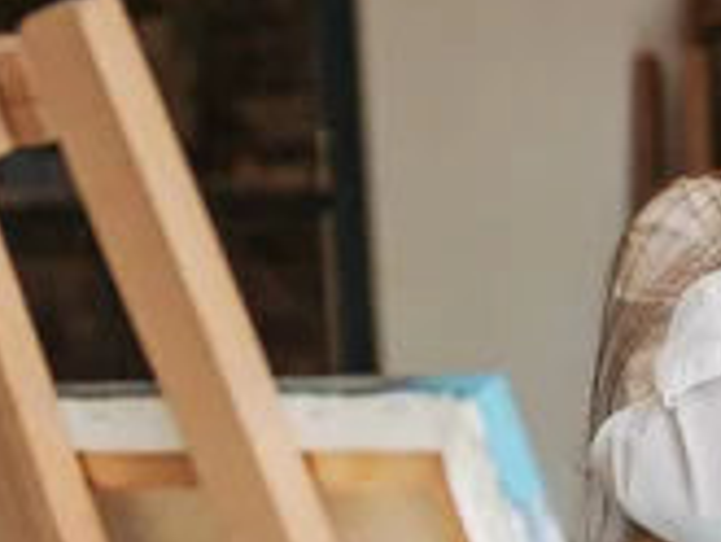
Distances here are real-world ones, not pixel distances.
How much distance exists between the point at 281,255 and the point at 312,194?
0.11m

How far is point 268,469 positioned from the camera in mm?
1564

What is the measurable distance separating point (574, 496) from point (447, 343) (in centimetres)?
31

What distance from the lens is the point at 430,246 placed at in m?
5.11

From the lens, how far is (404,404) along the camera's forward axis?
156 cm

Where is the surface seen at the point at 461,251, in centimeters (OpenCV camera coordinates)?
(16, -3, 513)

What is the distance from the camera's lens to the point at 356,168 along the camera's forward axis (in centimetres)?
507

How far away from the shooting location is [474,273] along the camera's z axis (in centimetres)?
514

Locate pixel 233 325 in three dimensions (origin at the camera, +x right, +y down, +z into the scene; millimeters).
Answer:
(-60, 26, 1564)

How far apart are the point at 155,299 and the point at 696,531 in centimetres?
43

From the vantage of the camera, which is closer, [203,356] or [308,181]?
[203,356]

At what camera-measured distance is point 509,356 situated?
517 cm

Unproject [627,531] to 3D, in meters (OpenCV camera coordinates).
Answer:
(0.43, 0.42, 5.28)

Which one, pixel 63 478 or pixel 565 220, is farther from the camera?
pixel 565 220

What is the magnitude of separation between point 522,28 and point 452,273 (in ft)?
1.35

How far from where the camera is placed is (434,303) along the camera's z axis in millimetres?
5108

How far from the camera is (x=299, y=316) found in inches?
201

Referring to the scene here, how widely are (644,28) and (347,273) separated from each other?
67 cm

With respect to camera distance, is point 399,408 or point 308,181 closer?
point 399,408

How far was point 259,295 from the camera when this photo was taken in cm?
506

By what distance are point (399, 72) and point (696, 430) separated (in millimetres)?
3264
